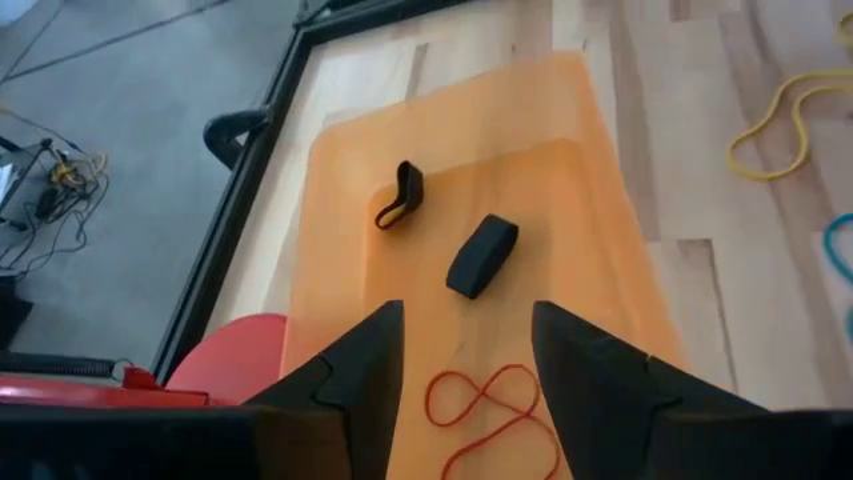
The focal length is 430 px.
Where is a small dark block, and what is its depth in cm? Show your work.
Location: (484, 252)
Endpoints: (458, 290), (505, 221)
Span in the image = sqrt((505 - 458)**2 + (290 - 221)**2) = 83 px
Real span ~ 5.2 cm
Depth = focal length * real span / span in the image = 430 * 5.2 / 83 = 26.9 cm
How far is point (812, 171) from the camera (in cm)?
23.5
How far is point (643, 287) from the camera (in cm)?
24.0
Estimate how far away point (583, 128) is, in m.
0.29
